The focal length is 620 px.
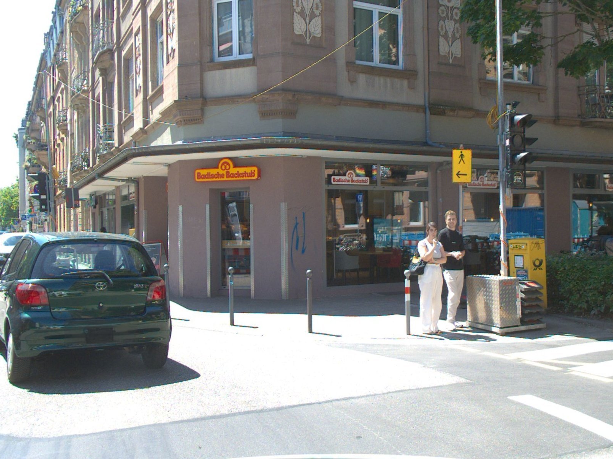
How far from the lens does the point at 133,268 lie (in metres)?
7.52

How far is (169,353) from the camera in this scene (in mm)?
6919

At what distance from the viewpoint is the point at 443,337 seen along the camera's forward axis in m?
9.27

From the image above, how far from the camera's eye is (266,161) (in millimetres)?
13615

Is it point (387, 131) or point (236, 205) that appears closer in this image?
point (387, 131)

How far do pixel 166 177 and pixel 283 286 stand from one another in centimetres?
602

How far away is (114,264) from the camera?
23.9 feet

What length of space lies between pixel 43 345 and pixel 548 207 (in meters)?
14.3

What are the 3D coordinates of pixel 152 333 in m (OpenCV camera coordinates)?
(-1.60, 1.03, 6.47)

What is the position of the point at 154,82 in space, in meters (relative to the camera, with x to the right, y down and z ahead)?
(-4.30, -3.97, 17.53)

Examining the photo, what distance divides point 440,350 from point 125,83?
16817 mm

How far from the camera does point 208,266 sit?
46.5 feet

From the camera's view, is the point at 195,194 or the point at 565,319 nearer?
the point at 565,319

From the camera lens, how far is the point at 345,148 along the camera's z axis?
510 inches

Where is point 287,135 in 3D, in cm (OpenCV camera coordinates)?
(-41, -198, 1368)

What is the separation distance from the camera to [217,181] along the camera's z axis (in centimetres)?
1395

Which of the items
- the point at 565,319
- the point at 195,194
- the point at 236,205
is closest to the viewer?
the point at 565,319

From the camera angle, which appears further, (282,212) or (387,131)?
(387,131)

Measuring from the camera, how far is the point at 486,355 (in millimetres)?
7793

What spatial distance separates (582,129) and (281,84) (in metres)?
9.48

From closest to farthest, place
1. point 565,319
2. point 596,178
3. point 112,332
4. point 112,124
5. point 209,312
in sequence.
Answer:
point 112,332
point 565,319
point 209,312
point 596,178
point 112,124

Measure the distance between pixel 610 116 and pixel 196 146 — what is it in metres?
11.9

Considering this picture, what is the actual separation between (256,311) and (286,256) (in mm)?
1943
